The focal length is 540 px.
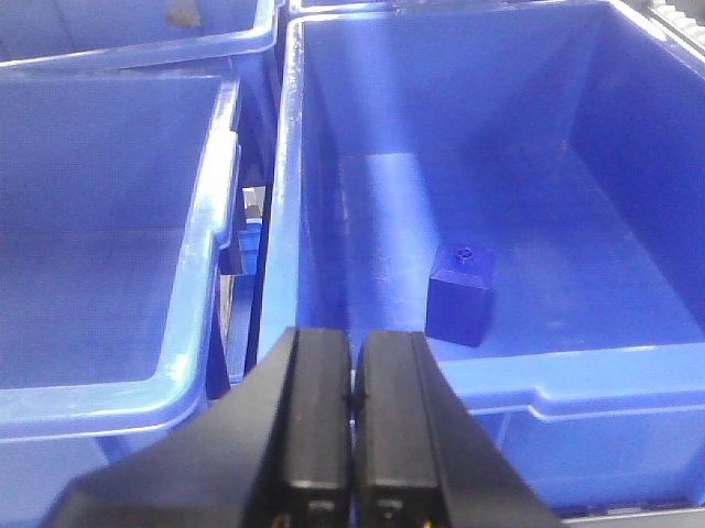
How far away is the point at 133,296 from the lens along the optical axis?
19.88 inches

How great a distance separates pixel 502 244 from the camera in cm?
53.8

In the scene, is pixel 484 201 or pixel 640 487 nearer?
pixel 640 487

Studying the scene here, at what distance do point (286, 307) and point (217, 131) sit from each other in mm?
197

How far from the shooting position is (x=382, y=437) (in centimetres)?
8.3

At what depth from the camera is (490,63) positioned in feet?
1.989

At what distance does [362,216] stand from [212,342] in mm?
309

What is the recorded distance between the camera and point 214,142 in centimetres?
39.9

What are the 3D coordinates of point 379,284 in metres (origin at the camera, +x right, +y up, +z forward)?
(0.037, -0.042, 0.504)

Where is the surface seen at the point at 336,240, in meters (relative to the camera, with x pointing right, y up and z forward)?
(-0.003, -0.001, 0.554)

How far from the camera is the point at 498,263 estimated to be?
518 mm

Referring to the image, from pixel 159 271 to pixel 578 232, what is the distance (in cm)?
41.5

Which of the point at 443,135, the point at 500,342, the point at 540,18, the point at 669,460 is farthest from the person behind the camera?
the point at 443,135

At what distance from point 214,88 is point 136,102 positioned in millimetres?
73

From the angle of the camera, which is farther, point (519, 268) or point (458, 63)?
point (458, 63)

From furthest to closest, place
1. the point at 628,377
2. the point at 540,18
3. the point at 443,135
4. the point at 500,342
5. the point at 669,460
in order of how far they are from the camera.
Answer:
the point at 443,135, the point at 540,18, the point at 500,342, the point at 669,460, the point at 628,377

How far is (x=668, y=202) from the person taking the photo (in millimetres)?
480

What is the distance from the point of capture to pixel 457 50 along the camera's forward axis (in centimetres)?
59.6

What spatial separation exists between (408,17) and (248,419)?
56.4cm

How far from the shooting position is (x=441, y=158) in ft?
2.160

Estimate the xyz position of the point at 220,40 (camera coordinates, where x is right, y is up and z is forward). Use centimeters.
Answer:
(-10.7, 18.0, 49.0)

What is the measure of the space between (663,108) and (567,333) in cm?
21.8
